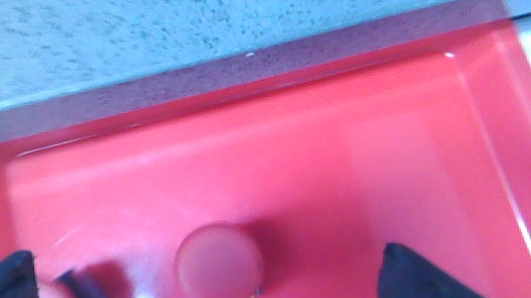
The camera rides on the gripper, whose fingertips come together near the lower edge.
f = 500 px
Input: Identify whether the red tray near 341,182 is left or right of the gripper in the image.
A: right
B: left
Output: A
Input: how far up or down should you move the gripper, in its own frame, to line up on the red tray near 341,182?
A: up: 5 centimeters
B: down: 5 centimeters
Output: B
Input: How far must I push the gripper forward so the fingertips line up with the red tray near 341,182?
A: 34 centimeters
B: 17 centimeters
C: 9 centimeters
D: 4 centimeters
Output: B
